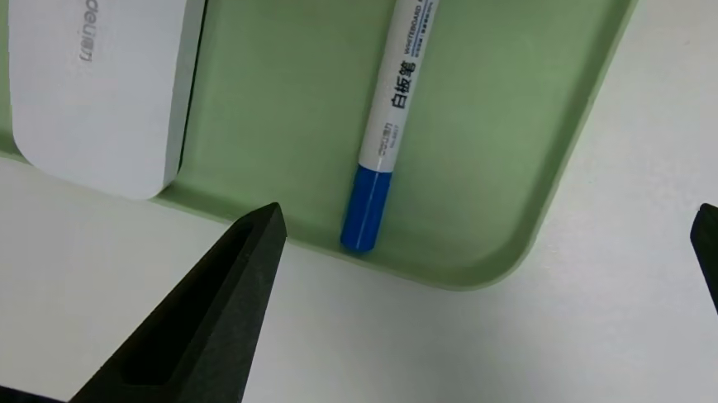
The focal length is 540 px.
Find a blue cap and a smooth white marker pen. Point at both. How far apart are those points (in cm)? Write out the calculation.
Blue cap: at (367, 201), depth ~ 23.5 cm
Smooth white marker pen: at (378, 166), depth ~ 22.8 cm
Difference in the image plane ~ 1.5 cm
Depth difference = 23.5 - 22.8 = 0.7 cm
Distance = sqrt(difference in the image plane**2 + depth difference**2) = sqrt(1.5**2 + 0.7**2) = 1.7 cm
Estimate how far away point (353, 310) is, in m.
0.27
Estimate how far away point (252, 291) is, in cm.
10.1
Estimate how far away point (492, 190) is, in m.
0.25
